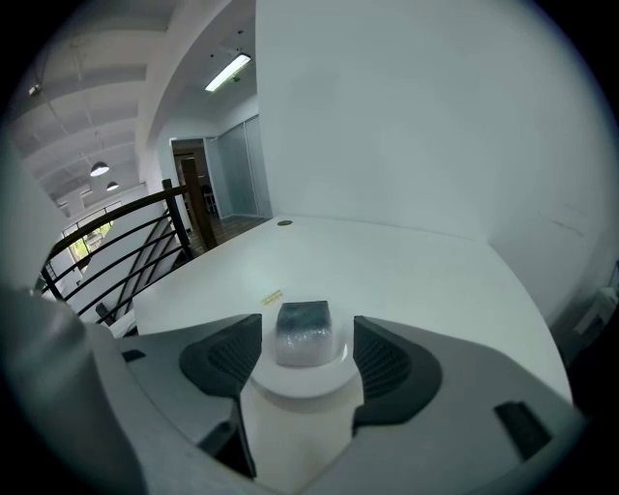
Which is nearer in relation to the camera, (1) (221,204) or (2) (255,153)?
(2) (255,153)

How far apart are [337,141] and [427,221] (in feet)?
1.330

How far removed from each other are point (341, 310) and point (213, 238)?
1.753 metres

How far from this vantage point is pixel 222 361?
5.3cm

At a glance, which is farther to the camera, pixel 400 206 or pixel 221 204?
pixel 221 204

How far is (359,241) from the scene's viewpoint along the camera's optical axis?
390 millimetres

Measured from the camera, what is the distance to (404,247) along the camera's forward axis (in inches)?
13.28

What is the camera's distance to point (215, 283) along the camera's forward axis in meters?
0.272

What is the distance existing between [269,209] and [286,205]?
320.1 cm

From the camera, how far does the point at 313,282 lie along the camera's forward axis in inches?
10.32

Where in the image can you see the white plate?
[295, 384]

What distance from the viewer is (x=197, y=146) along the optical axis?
3.040 meters

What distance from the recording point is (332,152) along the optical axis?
457mm

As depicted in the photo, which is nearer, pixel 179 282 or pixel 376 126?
pixel 179 282

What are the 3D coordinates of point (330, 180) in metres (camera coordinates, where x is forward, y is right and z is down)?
(0.508, 0.080, -0.240)

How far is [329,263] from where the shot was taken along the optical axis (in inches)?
12.24

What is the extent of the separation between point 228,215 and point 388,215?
482.5 centimetres

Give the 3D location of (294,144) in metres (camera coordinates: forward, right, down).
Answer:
(0.506, -0.055, -0.396)
